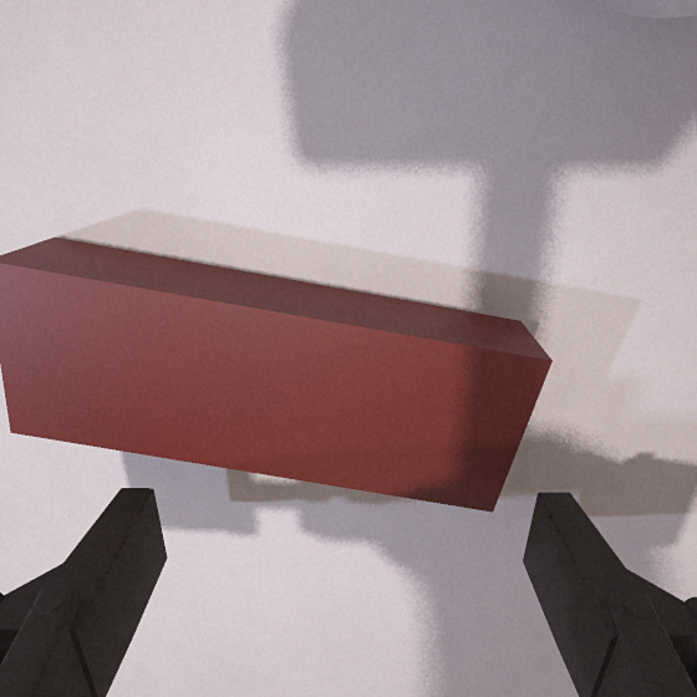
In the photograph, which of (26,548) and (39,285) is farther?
(26,548)

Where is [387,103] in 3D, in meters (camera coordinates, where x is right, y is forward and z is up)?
(0.008, 0.095, 0.049)

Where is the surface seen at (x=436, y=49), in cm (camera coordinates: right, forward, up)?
(1.7, 9.1, 5.7)

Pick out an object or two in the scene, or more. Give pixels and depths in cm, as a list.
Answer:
- block (264, 374): 9.7 cm

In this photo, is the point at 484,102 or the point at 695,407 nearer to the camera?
the point at 484,102

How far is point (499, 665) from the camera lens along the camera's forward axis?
0.166 meters

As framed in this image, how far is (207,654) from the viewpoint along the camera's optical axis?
170mm

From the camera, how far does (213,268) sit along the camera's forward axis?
0.357ft

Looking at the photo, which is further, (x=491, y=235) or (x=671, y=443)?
(x=671, y=443)

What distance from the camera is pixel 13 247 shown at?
0.363 ft

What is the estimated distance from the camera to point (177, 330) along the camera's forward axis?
0.094 meters

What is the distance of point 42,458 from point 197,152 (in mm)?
98

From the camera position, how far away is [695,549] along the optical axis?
140 millimetres

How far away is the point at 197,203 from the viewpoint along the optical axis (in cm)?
10.5

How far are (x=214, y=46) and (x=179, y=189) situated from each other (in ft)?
0.094

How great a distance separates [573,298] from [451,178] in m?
0.040

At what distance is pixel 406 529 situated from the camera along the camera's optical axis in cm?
14.2

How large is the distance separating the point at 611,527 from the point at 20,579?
18.7 centimetres
